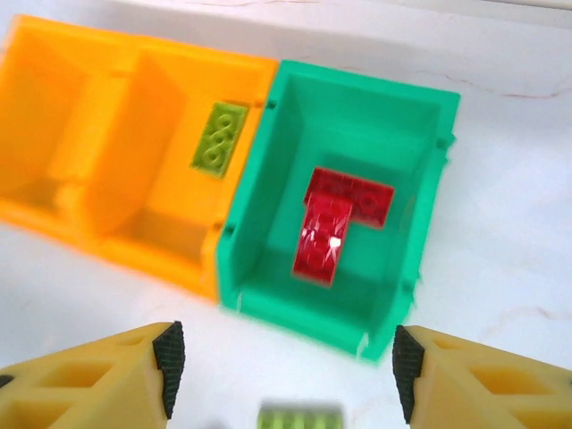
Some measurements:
**If the image is split into two equal columns numbered 0 and 1 from the left, which holds the glossy green bin at <430, 206>, column 0 or column 1?**
column 1

**Were the photo reflected across its horizontal midline, where would the adjoining orange-yellow bin at <180, 223> end up, left or right?**
left

